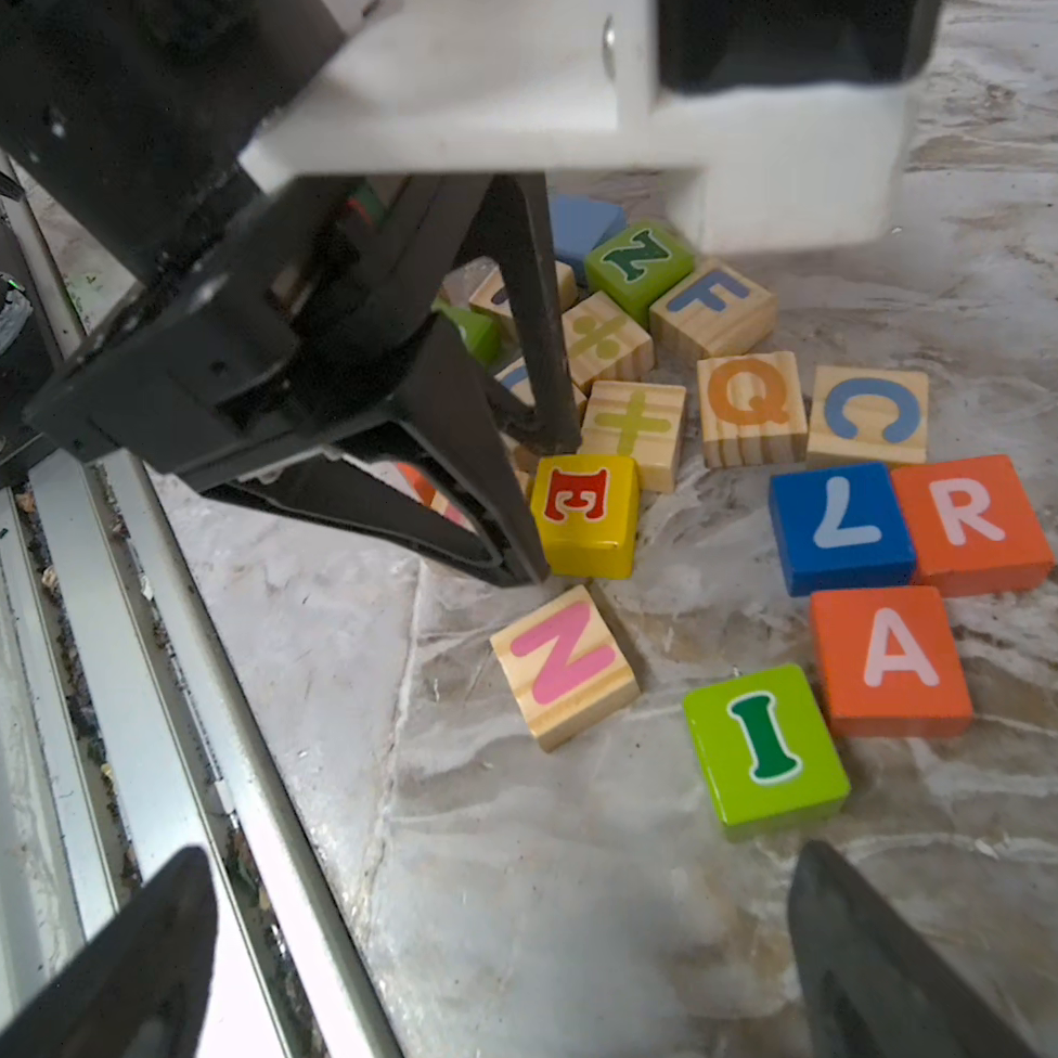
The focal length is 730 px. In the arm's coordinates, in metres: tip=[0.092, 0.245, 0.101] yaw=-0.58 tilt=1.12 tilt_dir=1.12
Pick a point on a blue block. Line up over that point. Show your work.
Blue block: pixel (840, 528)
Where the gripper would land: (611, 955)
Offset right in the image ≈ 0.069 m
Offset up in the image ≈ 0.087 m
Image right, in the arm's axes = (cos(yaw), sin(yaw)) = (cos(-0.58), sin(-0.58)) = (0.836, -0.548)
Image up, in the arm's axes = (-sin(yaw), cos(yaw)) = (0.548, 0.836)
Move = offset right × image right + offset up × image up = 0.069 × (0.836, -0.548) + 0.087 × (0.548, 0.836) = (0.105, 0.035) m
New position = tip + move = (0.092, 0.245) + (0.105, 0.035) = (0.197, 0.280) m
Distance to move = √(0.105² + 0.035²) = 0.111 m
Lined up before the move (within 0.02 m)? 0.111 ≥ 0.02, so no
